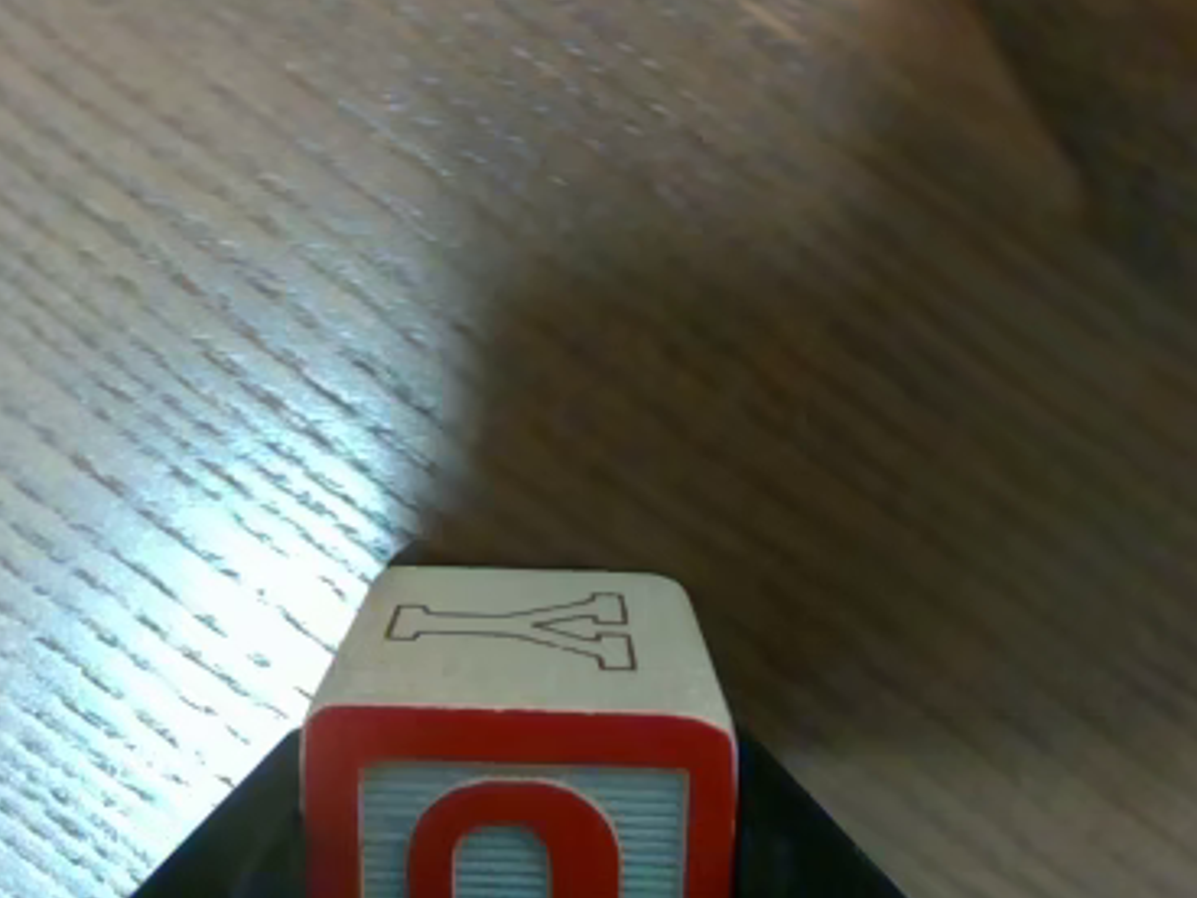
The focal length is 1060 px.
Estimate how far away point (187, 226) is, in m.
0.100
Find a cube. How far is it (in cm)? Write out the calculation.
Location: (518, 727)
Opposite edges: (304, 784), (733, 784)
Apparent span = 733 − 304 = 429 px
True span ≈ 2.9 cm
Depth = focal length × true span / apparent span = 1060 × 2.9 / 429 = 7.2 cm
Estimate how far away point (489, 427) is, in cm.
10.1
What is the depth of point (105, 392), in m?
0.104
